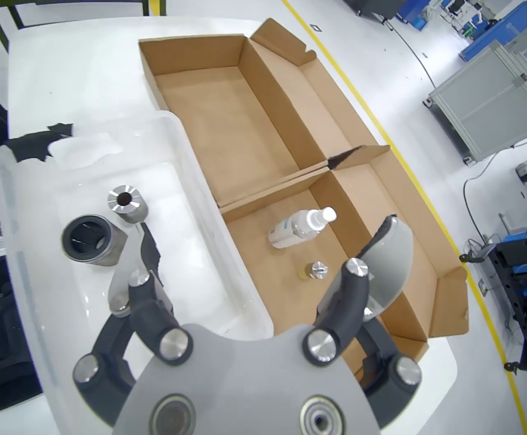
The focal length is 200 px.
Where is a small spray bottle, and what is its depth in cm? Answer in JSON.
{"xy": [299, 229], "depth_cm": 24.5}
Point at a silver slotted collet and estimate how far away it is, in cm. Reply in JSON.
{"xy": [126, 201], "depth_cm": 25.4}
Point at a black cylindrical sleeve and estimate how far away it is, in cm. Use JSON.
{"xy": [92, 242], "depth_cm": 23.4}
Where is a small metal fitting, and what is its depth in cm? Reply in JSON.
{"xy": [315, 269], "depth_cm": 28.6}
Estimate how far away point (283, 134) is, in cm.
39.9
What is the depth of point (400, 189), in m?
0.443
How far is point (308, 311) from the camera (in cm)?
31.1
